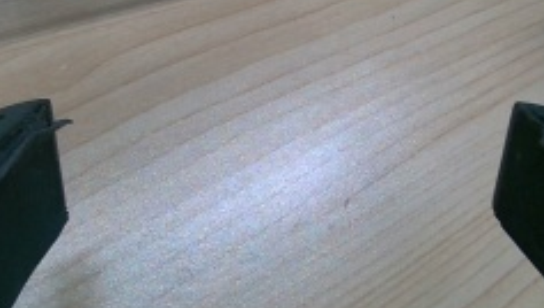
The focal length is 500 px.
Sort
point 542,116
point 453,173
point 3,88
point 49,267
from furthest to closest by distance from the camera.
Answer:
point 453,173 → point 3,88 → point 49,267 → point 542,116

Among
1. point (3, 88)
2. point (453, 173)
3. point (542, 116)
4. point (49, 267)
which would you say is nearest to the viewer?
point (542, 116)

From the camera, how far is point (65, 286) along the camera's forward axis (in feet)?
0.381

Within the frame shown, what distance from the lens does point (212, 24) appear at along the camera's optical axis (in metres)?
0.169

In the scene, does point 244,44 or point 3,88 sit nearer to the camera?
point 3,88

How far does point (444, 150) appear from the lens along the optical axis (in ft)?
0.534

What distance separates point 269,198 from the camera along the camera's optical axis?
0.140 meters

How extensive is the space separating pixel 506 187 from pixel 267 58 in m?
0.093

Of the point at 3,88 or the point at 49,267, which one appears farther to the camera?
the point at 3,88

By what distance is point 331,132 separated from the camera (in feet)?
0.513

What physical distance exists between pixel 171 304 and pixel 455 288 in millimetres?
76

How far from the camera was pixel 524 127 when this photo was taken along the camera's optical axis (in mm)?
88

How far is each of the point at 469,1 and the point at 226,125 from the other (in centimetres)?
12.5

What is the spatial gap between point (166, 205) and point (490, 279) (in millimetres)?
91

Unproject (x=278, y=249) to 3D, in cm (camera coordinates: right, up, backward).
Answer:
(0.2, -2.5, -13.3)

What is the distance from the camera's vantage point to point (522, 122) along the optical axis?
0.289 feet

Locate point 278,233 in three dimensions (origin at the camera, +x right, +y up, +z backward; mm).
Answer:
(2, -21, -135)

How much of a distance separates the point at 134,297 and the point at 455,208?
0.095 metres

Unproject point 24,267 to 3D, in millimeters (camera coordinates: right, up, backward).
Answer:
(-40, -18, -80)

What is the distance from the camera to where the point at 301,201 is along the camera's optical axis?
142 mm

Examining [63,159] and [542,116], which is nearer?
[542,116]

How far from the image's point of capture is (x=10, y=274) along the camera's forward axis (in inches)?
2.96

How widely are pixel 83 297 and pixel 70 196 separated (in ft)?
0.087
